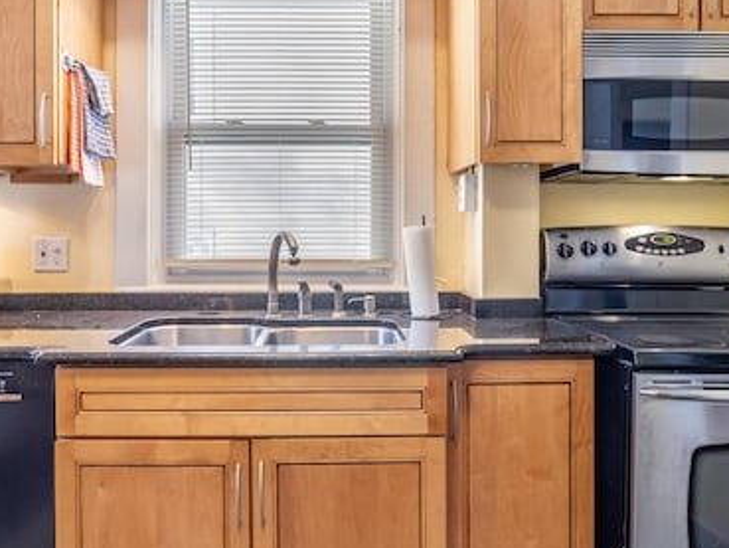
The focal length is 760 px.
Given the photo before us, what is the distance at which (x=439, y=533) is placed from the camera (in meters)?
1.80

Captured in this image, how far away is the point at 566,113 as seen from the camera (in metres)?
2.09

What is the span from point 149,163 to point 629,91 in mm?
1474

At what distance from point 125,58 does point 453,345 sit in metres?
1.44

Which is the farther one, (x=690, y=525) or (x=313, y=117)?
(x=313, y=117)

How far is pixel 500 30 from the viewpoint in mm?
2077

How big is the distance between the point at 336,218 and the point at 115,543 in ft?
4.09

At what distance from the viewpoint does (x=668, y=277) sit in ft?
7.75

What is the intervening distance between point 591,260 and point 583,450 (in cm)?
66

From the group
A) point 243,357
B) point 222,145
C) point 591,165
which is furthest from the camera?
point 222,145

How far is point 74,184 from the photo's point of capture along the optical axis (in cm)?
242

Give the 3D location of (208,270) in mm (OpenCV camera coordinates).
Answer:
(-526, -14, 2517)

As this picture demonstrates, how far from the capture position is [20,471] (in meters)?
1.72

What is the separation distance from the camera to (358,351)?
1.77 metres

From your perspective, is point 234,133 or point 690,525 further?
point 234,133

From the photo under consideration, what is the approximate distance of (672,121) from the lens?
7.00 feet

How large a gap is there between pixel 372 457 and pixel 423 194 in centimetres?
102

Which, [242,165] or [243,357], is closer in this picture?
[243,357]

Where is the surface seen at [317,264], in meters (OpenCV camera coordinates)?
(-0.16, -0.03, 2.53)

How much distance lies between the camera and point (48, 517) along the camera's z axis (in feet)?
5.66

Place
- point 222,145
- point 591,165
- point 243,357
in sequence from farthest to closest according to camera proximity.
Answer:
point 222,145 → point 591,165 → point 243,357

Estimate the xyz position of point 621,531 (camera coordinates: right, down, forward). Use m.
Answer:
(0.58, 0.58, 1.79)

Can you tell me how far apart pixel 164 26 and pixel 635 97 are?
4.84 ft
